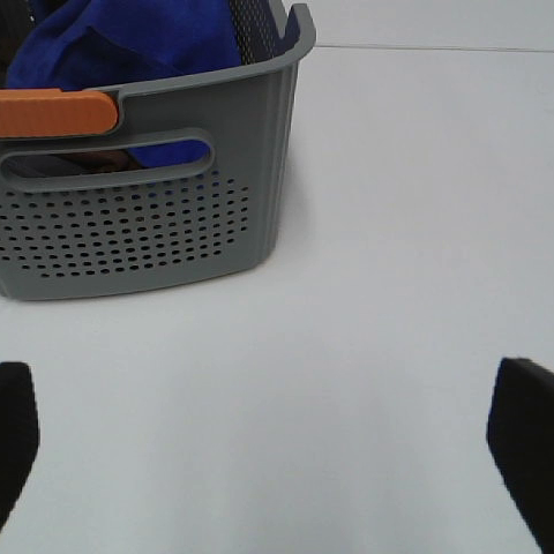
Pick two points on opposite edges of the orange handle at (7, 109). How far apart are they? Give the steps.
Actual span ≈ 2.4 cm
Endpoints: (7, 137), (8, 90)
Apparent span = √((8 − 7)² + (137 − 90)²) = 47 px
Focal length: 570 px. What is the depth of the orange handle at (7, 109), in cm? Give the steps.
Depth = focal length × actual span / apparent span = 570 × 2.4 / 47 = 29.1 cm
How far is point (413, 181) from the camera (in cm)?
54.5
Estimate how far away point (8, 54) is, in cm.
56.0
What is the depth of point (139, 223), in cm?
38.3
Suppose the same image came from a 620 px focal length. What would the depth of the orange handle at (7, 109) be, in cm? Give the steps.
Depth = focal length × actual span / apparent span = 620 × 2.4 / 47 = 31.7 cm
